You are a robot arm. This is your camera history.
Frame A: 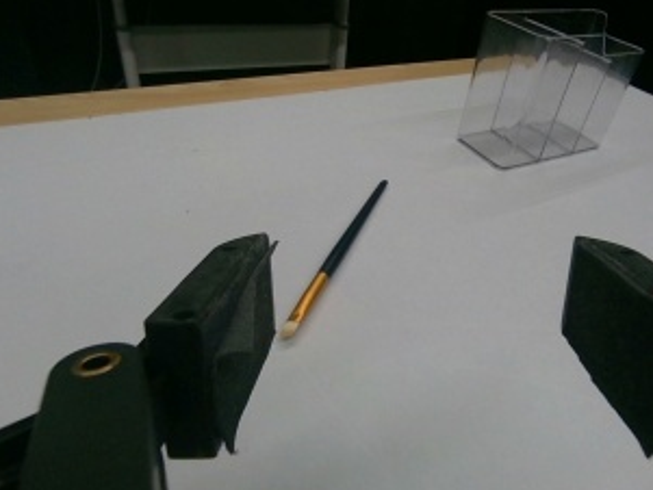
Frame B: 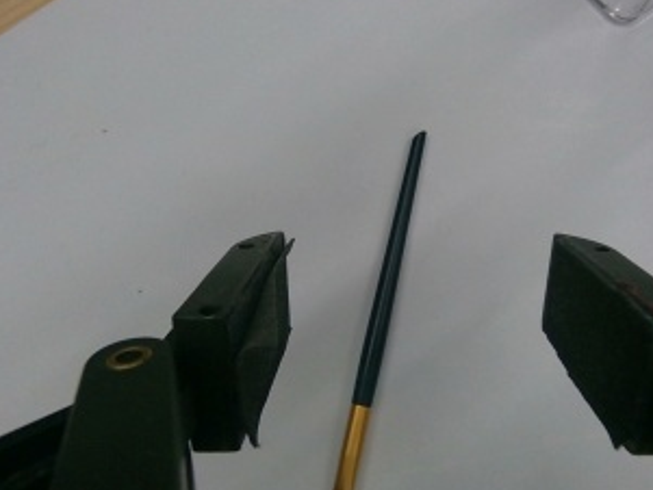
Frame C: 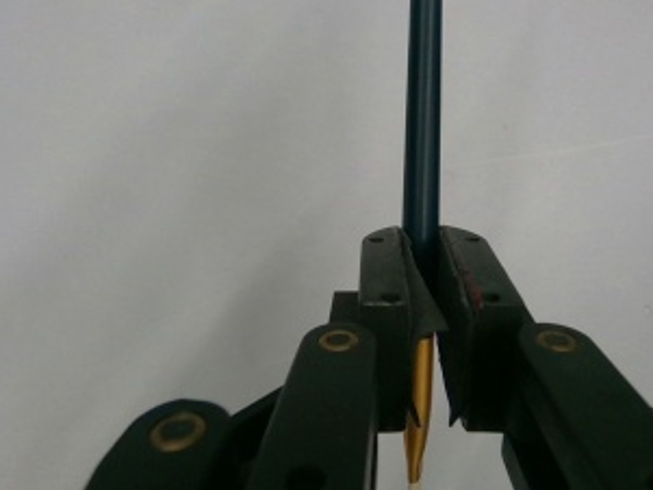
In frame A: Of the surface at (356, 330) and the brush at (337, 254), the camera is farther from the brush at (337, 254).
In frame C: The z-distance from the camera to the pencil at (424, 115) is 8.7 cm.
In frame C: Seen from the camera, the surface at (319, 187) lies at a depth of 17.2 cm.
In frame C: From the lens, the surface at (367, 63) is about 17.9 cm away.
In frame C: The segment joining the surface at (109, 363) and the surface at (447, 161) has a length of 13.7 cm.
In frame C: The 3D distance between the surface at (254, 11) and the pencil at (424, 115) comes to 12.3 cm.
